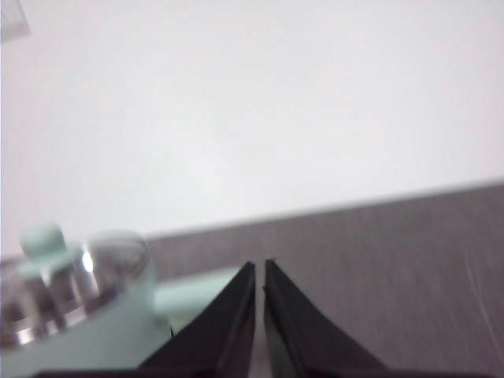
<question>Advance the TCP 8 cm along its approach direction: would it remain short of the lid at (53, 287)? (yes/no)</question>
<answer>Yes.</answer>
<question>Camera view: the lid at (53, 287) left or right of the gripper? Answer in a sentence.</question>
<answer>Relative to the gripper, the lid at (53, 287) is on the left.</answer>
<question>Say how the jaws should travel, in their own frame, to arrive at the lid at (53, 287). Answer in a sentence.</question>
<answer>You'd move 16.8 cm to the left, 10.9 cm down and 13.8 cm forward.</answer>
